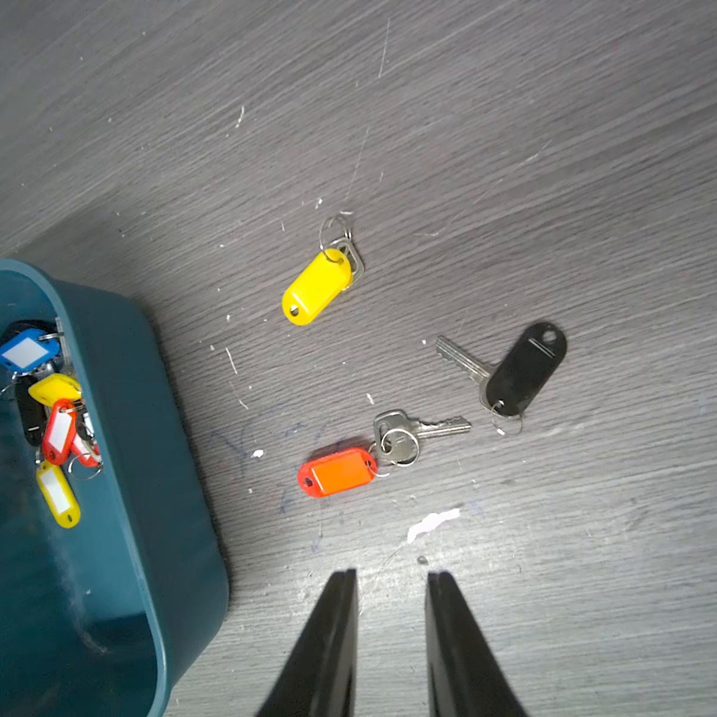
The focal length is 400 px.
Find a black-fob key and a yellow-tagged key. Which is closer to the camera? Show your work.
Black-fob key: at (521, 374), depth ≈ 20.2 cm
Yellow-tagged key: at (51, 479), depth ≈ 28.7 cm
Depths: 20.2 < 28.7
Answer: black-fob key
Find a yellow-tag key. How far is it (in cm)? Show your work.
Pixel: (333, 270)
Endpoints: (300, 325), (351, 233)
Apparent span = √((351 − 300)² + (325 − 233)²) = 105 px
Physical span ≈ 5.7 cm
Depth = focal length × physical span / apparent span = 400 × 5.7 / 105 = 21.7 cm
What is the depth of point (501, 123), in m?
0.202
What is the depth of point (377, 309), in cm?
22.6
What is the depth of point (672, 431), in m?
0.187
